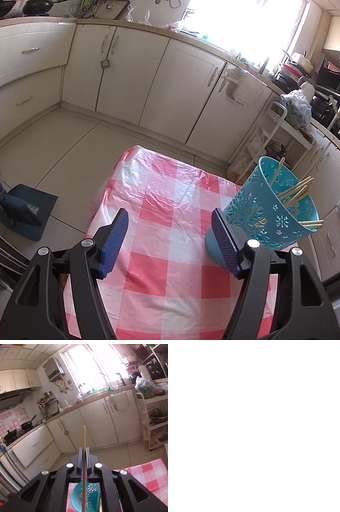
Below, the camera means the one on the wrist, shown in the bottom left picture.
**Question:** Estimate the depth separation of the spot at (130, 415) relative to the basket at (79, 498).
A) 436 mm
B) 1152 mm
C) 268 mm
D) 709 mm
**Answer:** D) 709 mm

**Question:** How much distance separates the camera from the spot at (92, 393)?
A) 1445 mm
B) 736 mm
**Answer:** A) 1445 mm

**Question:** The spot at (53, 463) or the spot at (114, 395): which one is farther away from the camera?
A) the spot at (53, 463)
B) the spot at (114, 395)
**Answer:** A) the spot at (53, 463)

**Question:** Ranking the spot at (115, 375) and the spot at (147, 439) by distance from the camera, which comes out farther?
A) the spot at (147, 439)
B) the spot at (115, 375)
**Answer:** B) the spot at (115, 375)

